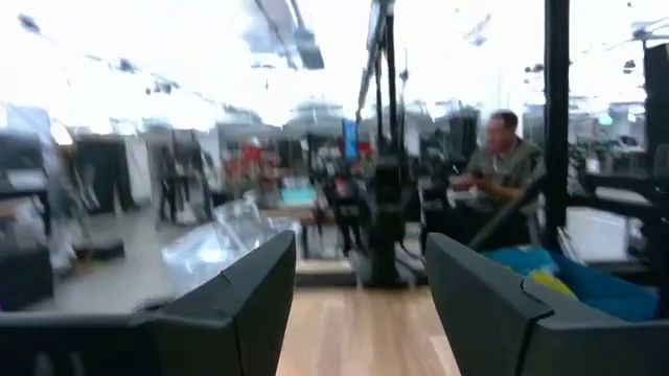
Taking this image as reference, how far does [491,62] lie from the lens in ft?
12.12

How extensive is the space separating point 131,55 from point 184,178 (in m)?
1.54

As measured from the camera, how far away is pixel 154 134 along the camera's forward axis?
425.5cm

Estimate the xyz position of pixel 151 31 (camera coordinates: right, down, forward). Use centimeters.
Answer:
(-210.2, -180.3, 379.7)

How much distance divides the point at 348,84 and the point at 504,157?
2494mm

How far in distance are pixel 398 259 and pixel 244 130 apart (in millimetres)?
3797

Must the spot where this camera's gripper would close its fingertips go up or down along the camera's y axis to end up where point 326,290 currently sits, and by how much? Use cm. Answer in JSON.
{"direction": "down", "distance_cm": 18.1}

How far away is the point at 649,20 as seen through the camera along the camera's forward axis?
11.022ft

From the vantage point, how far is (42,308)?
251.4 cm

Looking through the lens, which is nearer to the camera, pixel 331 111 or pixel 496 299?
pixel 496 299

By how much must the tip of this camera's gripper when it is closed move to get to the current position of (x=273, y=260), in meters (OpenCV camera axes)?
(-0.025, -0.002, -0.028)

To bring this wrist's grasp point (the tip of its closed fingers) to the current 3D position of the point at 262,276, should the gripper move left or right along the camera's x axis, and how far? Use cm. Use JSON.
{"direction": "left", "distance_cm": 2.6}

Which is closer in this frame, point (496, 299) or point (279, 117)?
point (496, 299)

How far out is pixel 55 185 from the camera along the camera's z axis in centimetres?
366.9

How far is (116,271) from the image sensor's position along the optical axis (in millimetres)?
3321

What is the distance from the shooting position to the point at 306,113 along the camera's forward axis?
4.13 metres

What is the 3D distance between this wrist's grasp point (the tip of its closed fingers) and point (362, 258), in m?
0.66

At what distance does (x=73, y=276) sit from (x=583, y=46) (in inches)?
223.07

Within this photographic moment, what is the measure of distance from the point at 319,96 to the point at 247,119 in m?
0.95

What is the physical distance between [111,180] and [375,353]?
4695 millimetres

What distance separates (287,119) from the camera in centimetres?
418.0

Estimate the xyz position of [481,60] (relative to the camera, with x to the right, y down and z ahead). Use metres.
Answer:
(1.601, -1.448, 3.720)

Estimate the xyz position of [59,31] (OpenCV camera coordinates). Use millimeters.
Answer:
(-3029, -1737, 3655)

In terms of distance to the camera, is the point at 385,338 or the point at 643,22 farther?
the point at 643,22

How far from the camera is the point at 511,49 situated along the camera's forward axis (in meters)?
3.61

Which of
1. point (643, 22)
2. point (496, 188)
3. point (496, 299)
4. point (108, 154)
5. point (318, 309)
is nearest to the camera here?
point (496, 299)

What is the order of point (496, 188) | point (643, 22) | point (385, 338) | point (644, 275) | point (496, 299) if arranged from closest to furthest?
point (496, 299)
point (385, 338)
point (644, 275)
point (496, 188)
point (643, 22)
